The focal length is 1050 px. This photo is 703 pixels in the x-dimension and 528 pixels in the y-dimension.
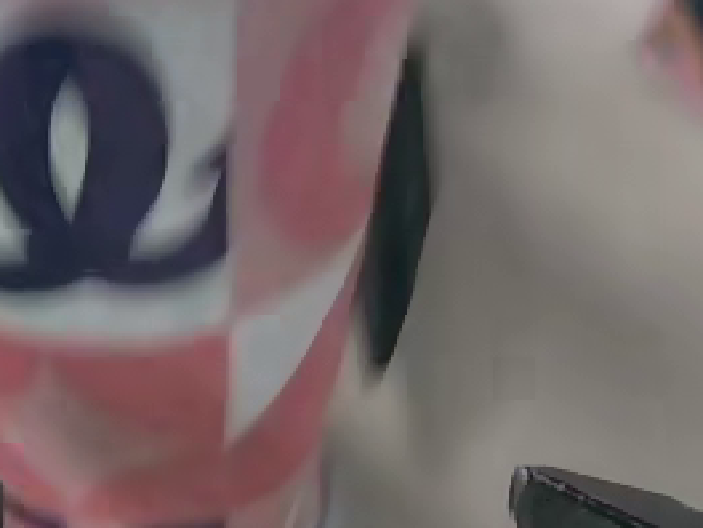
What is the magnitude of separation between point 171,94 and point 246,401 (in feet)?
0.150

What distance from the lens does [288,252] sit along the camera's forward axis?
0.112 meters

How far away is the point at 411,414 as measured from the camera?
216 mm

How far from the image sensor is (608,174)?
10.96 inches

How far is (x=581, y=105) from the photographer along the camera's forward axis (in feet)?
0.973

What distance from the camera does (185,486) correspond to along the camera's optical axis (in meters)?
0.134

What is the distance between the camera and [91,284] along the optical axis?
0.344ft

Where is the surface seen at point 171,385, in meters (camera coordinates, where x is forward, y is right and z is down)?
(0.118, -0.020, 0.014)

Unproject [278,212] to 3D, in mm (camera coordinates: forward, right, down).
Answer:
(107, -7, -5)

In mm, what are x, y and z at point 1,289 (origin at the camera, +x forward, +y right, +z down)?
(107, -37, 2)

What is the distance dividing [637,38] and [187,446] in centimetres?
23.1

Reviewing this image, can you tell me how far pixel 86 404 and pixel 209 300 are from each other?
2.2 centimetres

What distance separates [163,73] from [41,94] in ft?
0.035

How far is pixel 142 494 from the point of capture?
13.3cm

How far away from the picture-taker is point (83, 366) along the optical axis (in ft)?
0.373

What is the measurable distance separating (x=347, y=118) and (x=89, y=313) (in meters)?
0.033

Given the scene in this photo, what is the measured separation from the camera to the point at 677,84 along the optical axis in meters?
0.308
